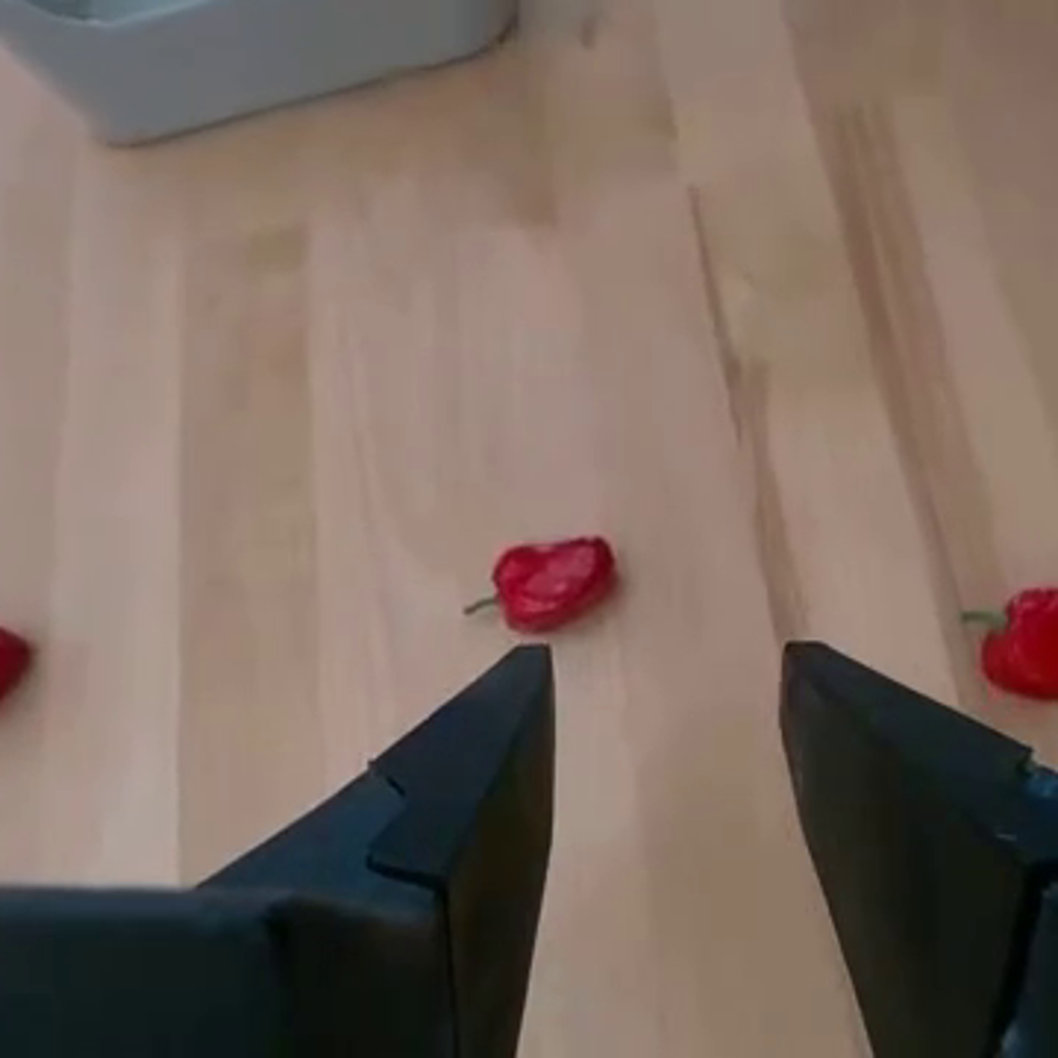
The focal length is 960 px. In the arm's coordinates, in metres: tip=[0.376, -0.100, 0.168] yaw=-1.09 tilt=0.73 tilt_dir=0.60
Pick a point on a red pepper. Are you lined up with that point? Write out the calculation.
Red pepper: pixel (1056, 648)
Spot straight below the gripper: (682, 831)
Offset right in the image ~ 0.100 m
Offset up in the image ~ 0.043 m
Image right, in the arm's axes = (cos(yaw), sin(yaw)) = (cos(-1.09), sin(-1.09)) = (0.462, -0.887)
Image up, in the arm's axes = (-sin(yaw), cos(yaw)) = (0.887, 0.462)
Move = offset right * image right + offset up * image up = 0.100 * (0.462, -0.887) + 0.043 * (0.887, 0.462) = (0.084, -0.069) m
Target = tip + move = (0.376, -0.100) + (0.084, -0.069) = (0.460, -0.169) m
Distance to move = sqrt(0.084**2 + (-0.069)**2) = 0.109 m
Lined up (within 0.02 m)? 0.109 >= 0.02, so no
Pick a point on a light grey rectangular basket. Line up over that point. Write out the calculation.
Light grey rectangular basket: pixel (168, 69)
Spot straight below the gripper: (682, 831)
Offset right in the image ~ -0.170 m
Offset up in the image ~ 0.259 m
Image right, in the arm's axes = (cos(yaw), sin(yaw)) = (cos(-1.09), sin(-1.09)) = (0.462, -0.887)
Image up, in the arm's axes = (-sin(yaw), cos(yaw)) = (0.887, 0.462)
Move = offset right * image right + offset up * image up = -0.170 * (0.462, -0.887) + 0.259 * (0.887, 0.462) = (0.151, 0.270) m
Target = tip + move = (0.376, -0.100) + (0.151, 0.270) = (0.527, 0.170) m
Distance to move = sqrt(0.151**2 + 0.270**2) = 0.309 m
Lined up already (within 0.02 m)? 0.309 >= 0.02, so no
